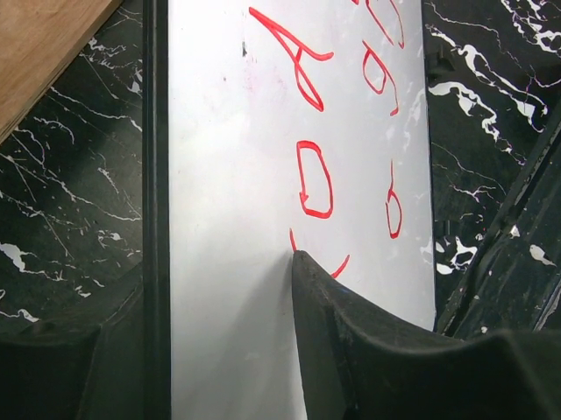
Prompt: does the tool need to go right to center on the board at x=11, y=41
Response: no

Prompt: can u tell if the whiteboard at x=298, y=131 is left or right of gripper
Response: right

Prompt: Quick sanity check: is the short red squiggle at x=274, y=28 closer than 2 inches to the end effector tips?
Response: no

Prompt: Robot self-check: advance 3 inches in gripper direction; still short of the whiteboard?
Response: no

